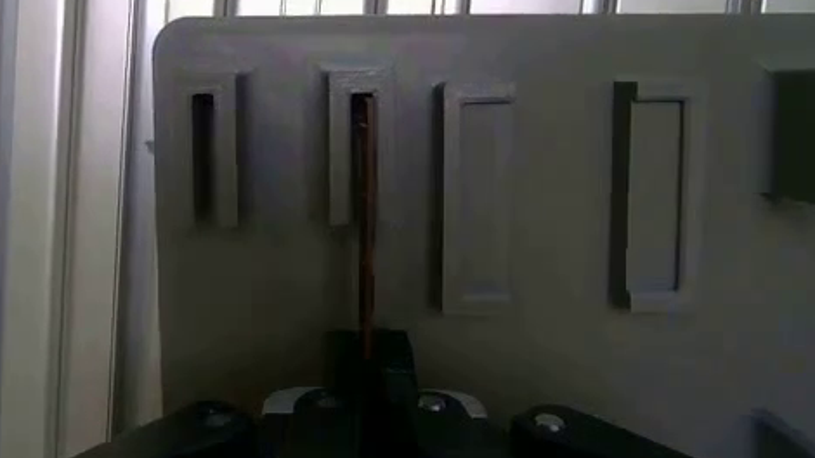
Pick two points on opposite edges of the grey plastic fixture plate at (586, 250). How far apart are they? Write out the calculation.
Physical span ≈ 10.4 cm
Opposite edges: (508, 18), (508, 415)
Span in the image = 415 - 18 = 397 px
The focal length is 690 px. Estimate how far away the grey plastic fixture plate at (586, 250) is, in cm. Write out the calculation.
Depth = focal length · physical span / span in the image = 690 · 10.4 / 397 = 18.1 cm
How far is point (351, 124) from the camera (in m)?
0.168
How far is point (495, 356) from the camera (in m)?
0.179
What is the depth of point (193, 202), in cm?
16.7
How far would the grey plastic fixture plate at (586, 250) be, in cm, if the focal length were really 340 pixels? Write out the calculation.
Depth = focal length · physical span / span in the image = 340 · 10.4 / 397 = 8.9 cm
